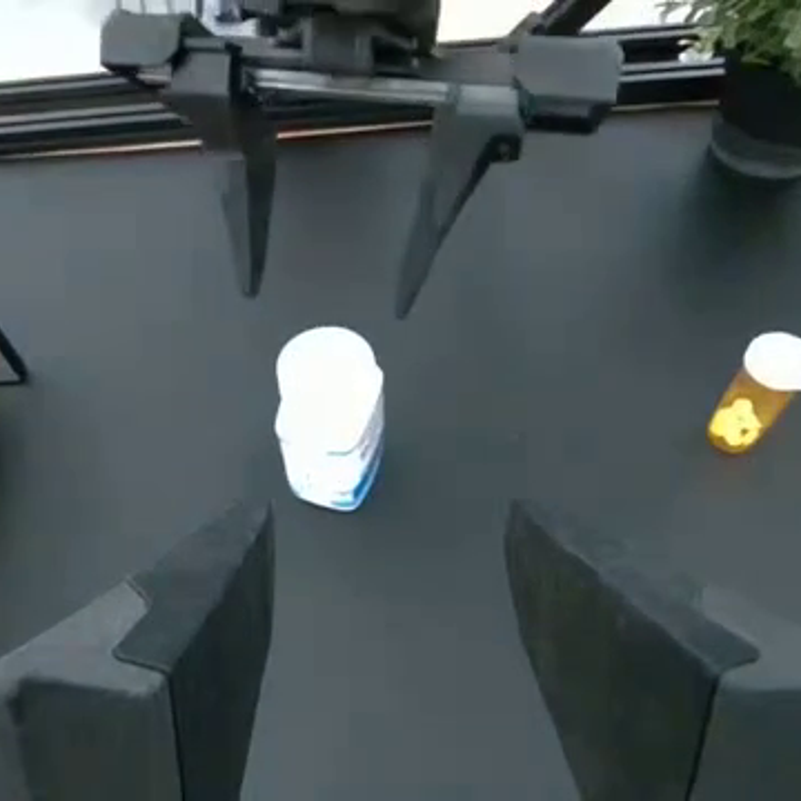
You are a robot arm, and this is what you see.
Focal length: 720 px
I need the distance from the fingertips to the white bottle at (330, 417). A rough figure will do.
19 cm
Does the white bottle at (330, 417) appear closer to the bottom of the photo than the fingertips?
no
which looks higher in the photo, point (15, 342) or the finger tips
point (15, 342)
